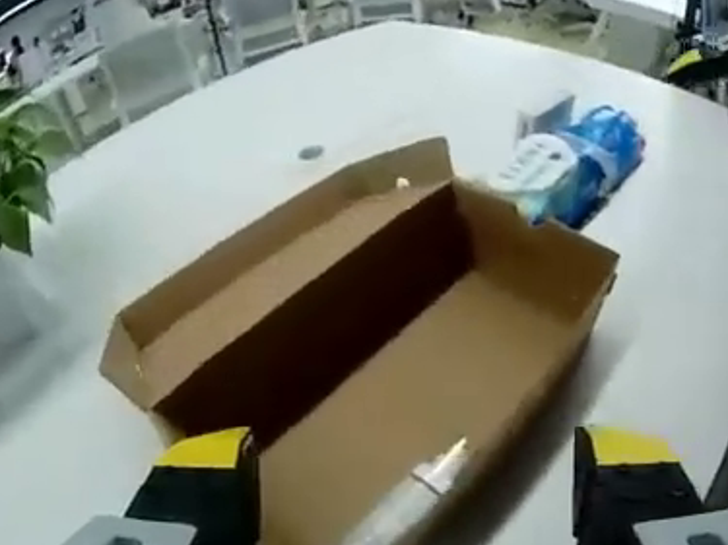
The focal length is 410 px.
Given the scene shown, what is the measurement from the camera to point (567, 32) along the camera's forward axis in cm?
324.0

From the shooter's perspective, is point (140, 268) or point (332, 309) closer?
point (332, 309)

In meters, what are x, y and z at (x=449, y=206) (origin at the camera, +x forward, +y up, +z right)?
(0.337, 0.055, 0.071)

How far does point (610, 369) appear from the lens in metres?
0.28

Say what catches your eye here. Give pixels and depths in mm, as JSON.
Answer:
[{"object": "white table", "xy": [156, 224], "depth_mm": 518}, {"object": "shoe box", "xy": [369, 332], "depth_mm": 332}]

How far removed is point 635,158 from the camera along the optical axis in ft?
1.43

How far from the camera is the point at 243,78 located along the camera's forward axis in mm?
912

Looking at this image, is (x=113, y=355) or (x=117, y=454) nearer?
(x=113, y=355)

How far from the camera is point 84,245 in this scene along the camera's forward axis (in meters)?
0.52

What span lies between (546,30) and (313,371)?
433.0 centimetres

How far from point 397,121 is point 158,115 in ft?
2.04

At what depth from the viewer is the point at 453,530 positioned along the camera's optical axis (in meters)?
0.22

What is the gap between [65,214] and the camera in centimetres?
60.7

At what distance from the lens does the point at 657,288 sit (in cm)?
31.9

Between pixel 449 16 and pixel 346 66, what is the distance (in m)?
3.01

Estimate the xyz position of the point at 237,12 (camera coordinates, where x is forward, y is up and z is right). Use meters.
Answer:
(2.211, 1.671, -0.872)

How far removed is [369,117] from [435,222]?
0.36 metres

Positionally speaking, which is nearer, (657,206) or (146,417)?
(146,417)
